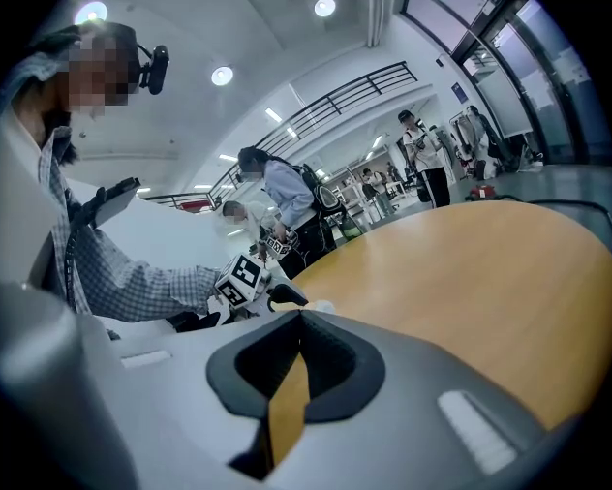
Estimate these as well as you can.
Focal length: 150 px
Between the spot at pixel <421, 241> and the spot at pixel <206, 175>, the greater distance from the camera belongs to the spot at pixel <206, 175>.
A straight line from the spot at pixel <206, 223> to the spot at pixel <206, 175> would be 8.5 ft long.
The estimated depth of the spot at pixel <378, 309> from the camera is 0.9 ft.
Relative to the camera, the spot at pixel <206, 223> sits at a depth of 9.6 ft.
Depth comparison of the spot at pixel <360, 114> and the spot at pixel <369, 190>: the farther is the spot at pixel <369, 190>.
A string stretched from the spot at pixel <369, 190> to the spot at pixel <204, 169> would measure 16.9 ft.
The estimated depth of the spot at pixel <204, 169> from the camera is 13.1 ft.
